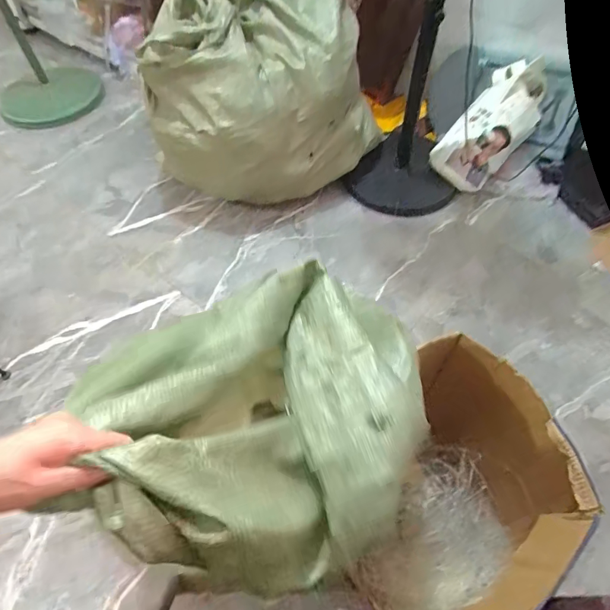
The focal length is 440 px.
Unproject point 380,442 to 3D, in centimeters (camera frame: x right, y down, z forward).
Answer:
(8.9, 16.3, 51.8)

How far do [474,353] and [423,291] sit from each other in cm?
55.0

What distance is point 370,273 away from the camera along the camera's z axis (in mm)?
1367

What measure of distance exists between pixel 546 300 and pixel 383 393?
0.95 meters

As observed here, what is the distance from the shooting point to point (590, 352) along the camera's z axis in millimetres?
1198

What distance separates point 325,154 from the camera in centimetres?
140.0

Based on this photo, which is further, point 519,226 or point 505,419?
point 519,226

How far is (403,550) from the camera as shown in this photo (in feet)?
2.74

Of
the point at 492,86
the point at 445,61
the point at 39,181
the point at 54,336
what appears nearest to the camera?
the point at 54,336

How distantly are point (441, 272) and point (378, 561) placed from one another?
82.8cm

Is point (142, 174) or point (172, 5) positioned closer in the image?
point (172, 5)

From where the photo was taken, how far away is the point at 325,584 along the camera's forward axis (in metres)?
0.89

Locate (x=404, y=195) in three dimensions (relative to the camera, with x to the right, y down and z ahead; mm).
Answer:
(355, -388, 1546)

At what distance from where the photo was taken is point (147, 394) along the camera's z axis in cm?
43.5

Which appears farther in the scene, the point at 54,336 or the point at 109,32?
the point at 109,32

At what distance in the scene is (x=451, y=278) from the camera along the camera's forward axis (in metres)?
1.32

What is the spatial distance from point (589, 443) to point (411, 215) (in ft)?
2.75

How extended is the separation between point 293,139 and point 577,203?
99.3 centimetres

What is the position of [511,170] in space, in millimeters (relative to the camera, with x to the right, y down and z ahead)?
(715, -468, 1512)

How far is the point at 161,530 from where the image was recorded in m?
0.33

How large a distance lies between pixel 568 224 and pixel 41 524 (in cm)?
174.5

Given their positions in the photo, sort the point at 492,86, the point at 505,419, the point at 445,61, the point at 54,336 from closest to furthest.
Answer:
the point at 505,419
the point at 54,336
the point at 492,86
the point at 445,61

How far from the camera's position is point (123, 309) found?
131.5cm
